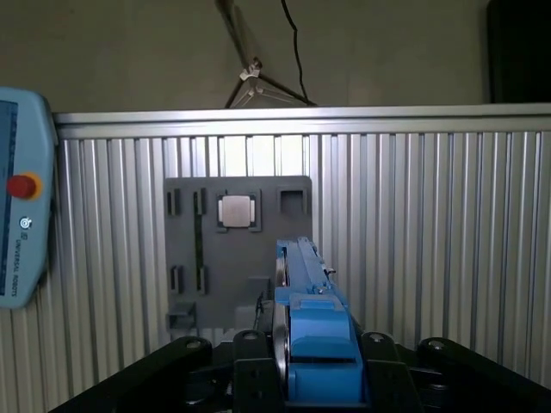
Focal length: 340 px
- Please tell me the depth of the disk seen at column 302, row 284 as seen from the camera.
- 15.7 cm
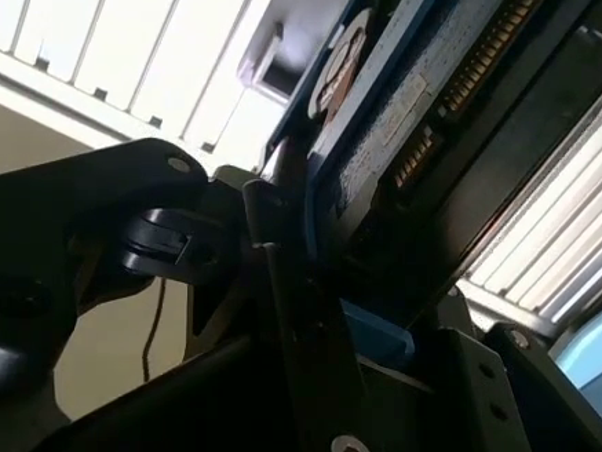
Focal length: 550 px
- Please tell me the depth of the spot at column 544, row 29 as seen from the camera.
- 8.8 cm
